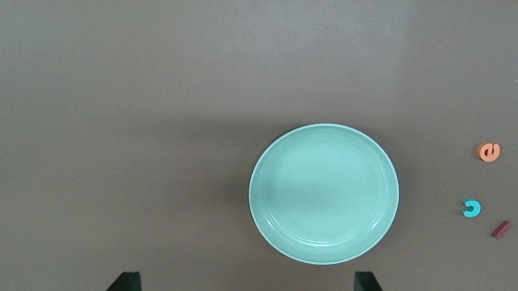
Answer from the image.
Straight-line distance, gripper fingertips to the green plate at pixel 325,194? If something is missing from the image, reply 'skip'.
Answer:
around 344 mm
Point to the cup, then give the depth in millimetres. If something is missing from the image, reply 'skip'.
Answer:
skip
